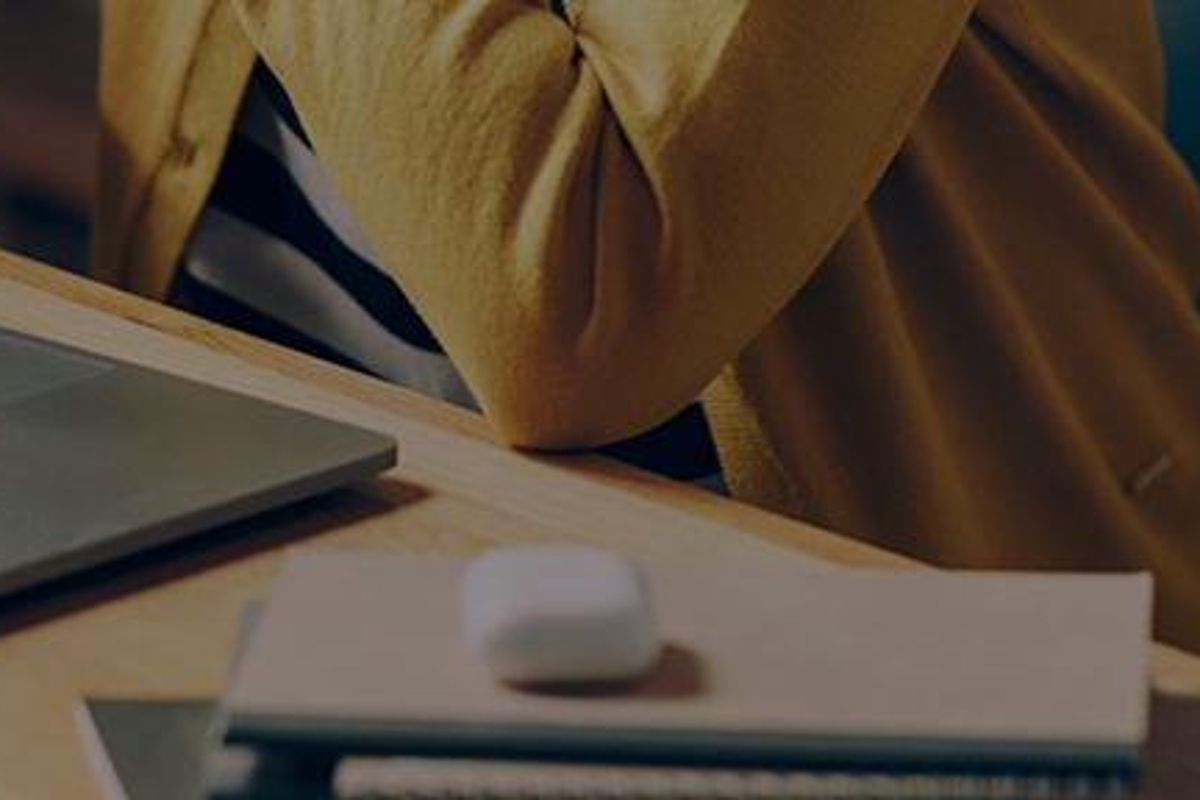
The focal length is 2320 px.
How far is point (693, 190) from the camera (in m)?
0.967
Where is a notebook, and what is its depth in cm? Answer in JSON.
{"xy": [718, 670], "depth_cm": 60.3}
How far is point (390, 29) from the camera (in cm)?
99.6
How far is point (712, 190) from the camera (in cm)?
97.0
